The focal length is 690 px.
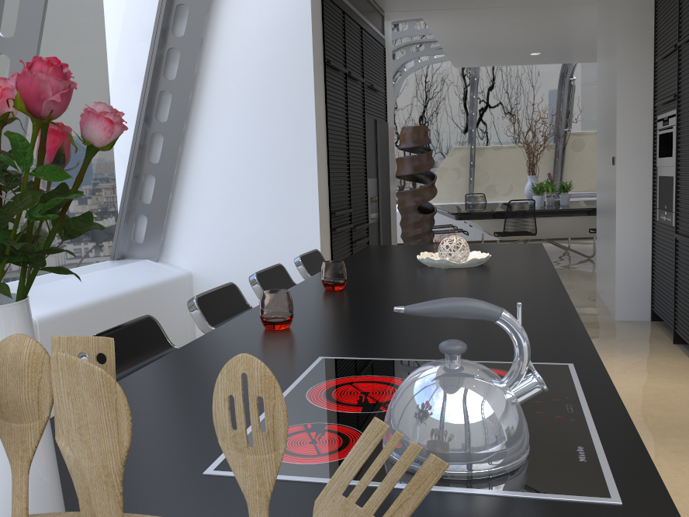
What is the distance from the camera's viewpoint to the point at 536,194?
973 centimetres

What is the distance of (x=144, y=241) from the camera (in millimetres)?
4945

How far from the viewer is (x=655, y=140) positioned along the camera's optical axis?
546cm

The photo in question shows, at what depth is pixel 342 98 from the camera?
527 cm

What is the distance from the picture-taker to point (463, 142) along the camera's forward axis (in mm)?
12370

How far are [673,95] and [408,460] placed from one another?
16.6 feet

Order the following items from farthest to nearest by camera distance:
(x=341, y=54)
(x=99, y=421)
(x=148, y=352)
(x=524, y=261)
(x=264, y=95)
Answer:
1. (x=341, y=54)
2. (x=264, y=95)
3. (x=524, y=261)
4. (x=148, y=352)
5. (x=99, y=421)

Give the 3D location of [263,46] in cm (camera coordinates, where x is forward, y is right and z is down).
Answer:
(464, -55, -144)

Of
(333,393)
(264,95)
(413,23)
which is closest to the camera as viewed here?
(333,393)

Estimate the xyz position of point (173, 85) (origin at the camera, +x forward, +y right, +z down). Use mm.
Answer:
(4741, -1185, -1195)

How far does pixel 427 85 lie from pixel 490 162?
183 centimetres

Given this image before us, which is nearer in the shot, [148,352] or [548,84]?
[148,352]

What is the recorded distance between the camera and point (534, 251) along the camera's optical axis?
3559 millimetres

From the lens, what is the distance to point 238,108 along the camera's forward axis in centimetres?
474

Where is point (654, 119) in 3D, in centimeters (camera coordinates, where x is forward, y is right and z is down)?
(550, 247, -111)

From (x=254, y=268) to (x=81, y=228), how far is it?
4.01 meters

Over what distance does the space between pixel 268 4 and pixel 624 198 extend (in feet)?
10.6

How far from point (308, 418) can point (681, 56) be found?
445cm

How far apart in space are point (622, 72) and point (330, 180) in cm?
257

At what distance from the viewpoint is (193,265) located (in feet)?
16.3

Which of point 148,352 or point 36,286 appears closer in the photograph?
point 148,352

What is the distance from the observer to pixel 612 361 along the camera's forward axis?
15.0ft

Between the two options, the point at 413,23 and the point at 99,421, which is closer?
the point at 99,421
